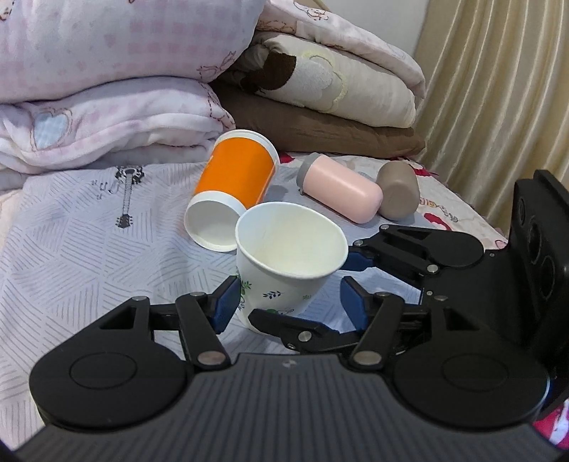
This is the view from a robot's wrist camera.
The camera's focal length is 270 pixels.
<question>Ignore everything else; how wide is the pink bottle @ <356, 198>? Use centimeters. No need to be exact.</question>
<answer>6 cm.</answer>
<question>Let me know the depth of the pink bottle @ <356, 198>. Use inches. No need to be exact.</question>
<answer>13 in.</answer>
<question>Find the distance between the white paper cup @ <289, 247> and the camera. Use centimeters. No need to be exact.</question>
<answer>18 cm.</answer>
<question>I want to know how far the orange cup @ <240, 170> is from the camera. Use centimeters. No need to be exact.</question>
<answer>26 cm.</answer>
